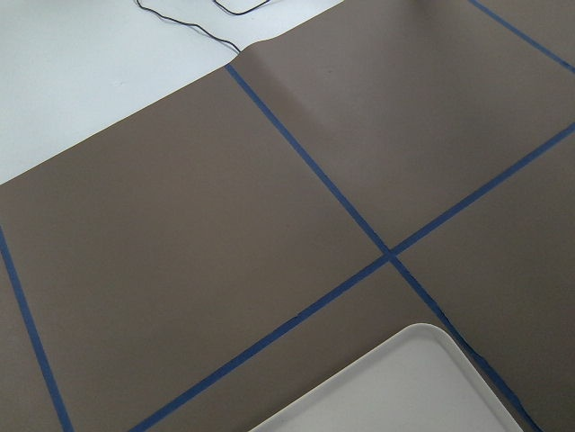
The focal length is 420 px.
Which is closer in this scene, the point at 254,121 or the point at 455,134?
the point at 455,134

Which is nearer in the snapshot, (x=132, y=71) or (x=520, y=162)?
(x=520, y=162)

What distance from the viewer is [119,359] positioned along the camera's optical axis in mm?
470

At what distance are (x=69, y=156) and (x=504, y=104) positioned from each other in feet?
2.046

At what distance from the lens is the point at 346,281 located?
0.489m

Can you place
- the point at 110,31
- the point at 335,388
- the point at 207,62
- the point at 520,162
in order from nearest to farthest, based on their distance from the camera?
1. the point at 335,388
2. the point at 520,162
3. the point at 207,62
4. the point at 110,31

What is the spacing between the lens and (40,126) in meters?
0.771

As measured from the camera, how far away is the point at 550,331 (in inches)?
17.54

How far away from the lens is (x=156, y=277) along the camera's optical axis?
1.674ft

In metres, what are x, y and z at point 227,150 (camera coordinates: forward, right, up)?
(0.587, -0.084, 0.095)

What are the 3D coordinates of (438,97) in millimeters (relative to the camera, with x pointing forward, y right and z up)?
(599, 216, 173)

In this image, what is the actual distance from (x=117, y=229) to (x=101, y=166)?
0.350ft

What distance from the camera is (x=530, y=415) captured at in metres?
0.413

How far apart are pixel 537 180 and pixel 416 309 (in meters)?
0.235

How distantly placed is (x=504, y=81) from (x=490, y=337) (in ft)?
1.223

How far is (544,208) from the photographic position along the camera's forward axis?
1.672ft

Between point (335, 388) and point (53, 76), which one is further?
point (53, 76)

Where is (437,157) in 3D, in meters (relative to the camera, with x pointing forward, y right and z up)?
(0.554, 0.198, 0.080)

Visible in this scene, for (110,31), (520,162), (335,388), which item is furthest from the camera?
(110,31)

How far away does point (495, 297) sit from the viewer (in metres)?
0.467

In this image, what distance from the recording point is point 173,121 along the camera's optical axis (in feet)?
2.028

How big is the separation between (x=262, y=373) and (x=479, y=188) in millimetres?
348

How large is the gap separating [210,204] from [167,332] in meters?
0.169
